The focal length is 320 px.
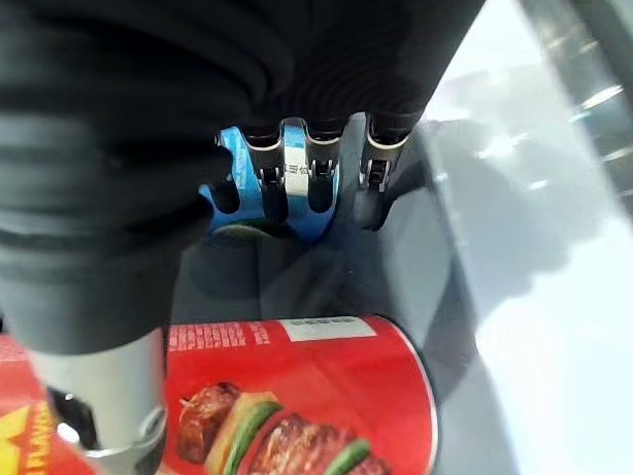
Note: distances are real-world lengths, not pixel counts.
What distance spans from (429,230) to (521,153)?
0.037 metres

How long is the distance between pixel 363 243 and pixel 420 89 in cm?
9.5

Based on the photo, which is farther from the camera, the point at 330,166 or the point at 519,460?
the point at 330,166

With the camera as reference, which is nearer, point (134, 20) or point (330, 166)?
point (134, 20)

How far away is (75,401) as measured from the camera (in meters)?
0.059

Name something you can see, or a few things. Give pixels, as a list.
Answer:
- blue can (321,219)
- red can (312,399)

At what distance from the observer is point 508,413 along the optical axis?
3.72 inches

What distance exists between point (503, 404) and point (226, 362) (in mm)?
84

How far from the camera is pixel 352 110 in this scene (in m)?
0.084

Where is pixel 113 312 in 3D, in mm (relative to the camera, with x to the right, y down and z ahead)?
(-35, 13, 54)

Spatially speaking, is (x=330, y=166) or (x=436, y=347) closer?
(x=436, y=347)

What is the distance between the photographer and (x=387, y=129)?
10.4 centimetres

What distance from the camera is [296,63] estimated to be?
64 millimetres

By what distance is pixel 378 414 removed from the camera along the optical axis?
0.111m

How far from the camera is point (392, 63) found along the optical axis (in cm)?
6.8

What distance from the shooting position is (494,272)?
0.102 meters

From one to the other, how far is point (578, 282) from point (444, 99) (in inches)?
2.90

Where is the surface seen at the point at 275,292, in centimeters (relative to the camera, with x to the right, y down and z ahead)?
(-3.6, 4.9, 28.3)
